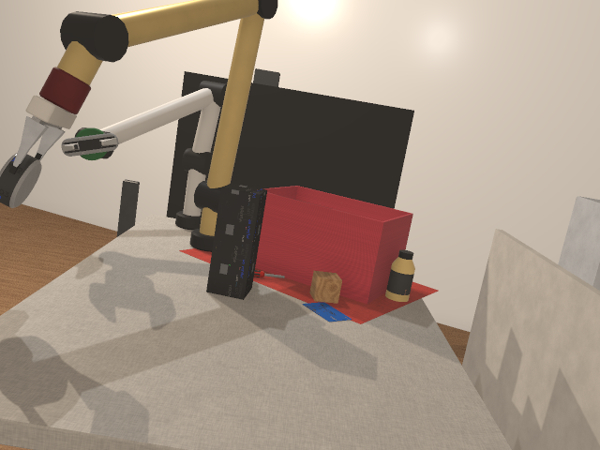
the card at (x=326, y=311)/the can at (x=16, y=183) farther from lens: card
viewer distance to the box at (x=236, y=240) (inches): 40.5
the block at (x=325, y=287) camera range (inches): 43.5
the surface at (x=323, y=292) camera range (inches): 43.6
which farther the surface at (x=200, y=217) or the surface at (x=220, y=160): surface at (x=200, y=217)
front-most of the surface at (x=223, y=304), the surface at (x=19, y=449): surface at (x=223, y=304)
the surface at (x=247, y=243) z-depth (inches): 40.4
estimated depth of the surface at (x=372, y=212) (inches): 52.2
